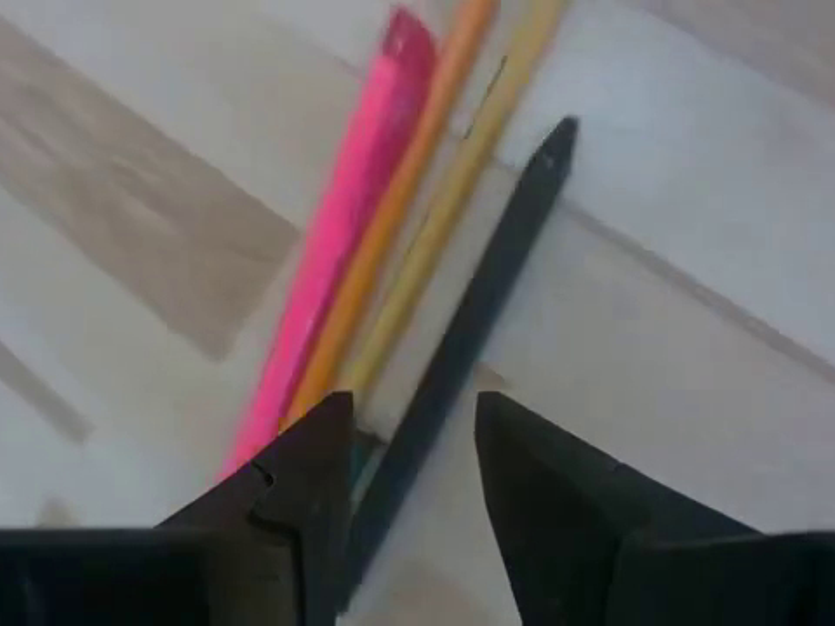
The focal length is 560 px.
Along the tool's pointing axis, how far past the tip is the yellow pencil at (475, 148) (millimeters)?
I'd say 50 mm.
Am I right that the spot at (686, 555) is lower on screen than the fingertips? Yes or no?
Yes.
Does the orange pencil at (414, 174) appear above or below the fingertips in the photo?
In the photo, the orange pencil at (414, 174) is above the fingertips.
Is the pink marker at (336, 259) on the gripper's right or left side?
It's left for the pink marker at (336, 259).
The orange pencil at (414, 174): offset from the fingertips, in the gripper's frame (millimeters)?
Move the gripper 3 mm right, 39 mm up and 52 mm forward.
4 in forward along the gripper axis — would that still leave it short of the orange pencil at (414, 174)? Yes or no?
no
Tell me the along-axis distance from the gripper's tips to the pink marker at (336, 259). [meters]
0.047 m forward.
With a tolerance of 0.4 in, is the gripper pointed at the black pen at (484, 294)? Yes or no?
no
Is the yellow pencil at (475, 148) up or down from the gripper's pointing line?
Move the gripper up.
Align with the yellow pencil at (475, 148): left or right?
From what I can see, right.
